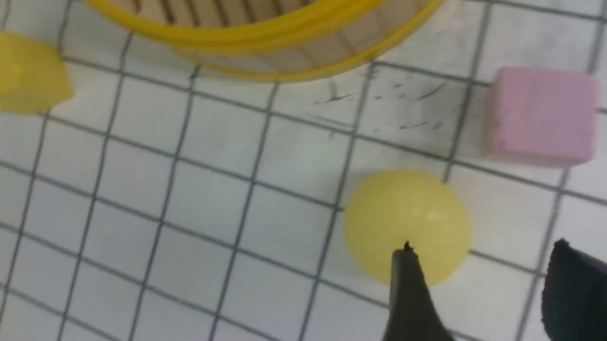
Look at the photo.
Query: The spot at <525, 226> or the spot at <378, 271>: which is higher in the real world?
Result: the spot at <378, 271>
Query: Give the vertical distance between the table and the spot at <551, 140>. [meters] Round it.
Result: 0.04 m
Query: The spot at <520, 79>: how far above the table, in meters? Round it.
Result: 0.04 m
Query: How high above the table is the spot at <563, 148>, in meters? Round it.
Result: 0.04 m
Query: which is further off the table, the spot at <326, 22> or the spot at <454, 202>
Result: the spot at <326, 22>
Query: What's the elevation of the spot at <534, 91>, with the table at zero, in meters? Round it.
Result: 0.04 m
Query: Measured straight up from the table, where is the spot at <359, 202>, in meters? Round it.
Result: 0.03 m
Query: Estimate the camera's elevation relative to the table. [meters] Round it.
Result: 0.22 m
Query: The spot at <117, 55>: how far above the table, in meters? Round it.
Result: 0.00 m
